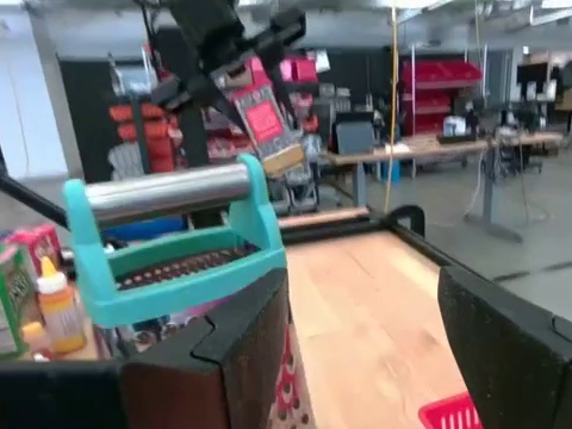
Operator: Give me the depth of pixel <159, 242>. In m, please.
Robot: around 0.269 m
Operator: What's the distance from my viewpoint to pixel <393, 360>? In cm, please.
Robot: around 40.4 cm
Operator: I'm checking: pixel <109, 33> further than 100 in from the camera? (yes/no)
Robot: yes
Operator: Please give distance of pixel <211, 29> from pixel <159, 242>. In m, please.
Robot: around 0.212 m
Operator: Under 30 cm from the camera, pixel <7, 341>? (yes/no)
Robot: no
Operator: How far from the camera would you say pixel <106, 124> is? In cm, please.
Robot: around 471.9 cm
